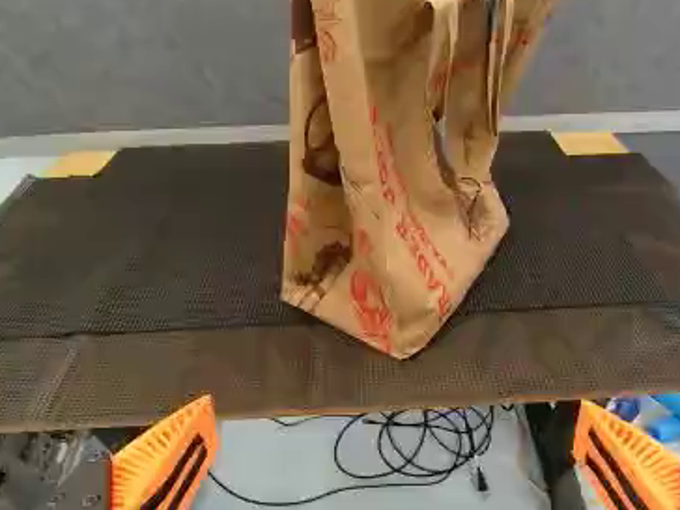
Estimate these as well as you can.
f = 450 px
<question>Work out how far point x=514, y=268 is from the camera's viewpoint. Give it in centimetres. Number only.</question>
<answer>57.3</answer>
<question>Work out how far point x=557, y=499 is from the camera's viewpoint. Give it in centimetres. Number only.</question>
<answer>86.6</answer>
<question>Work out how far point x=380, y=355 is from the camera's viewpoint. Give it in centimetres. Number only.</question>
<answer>47.3</answer>
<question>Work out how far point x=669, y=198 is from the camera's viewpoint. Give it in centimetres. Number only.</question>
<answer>68.1</answer>
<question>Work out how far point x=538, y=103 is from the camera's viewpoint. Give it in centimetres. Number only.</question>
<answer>92.4</answer>
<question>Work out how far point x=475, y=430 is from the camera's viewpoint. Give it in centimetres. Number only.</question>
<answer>107.0</answer>
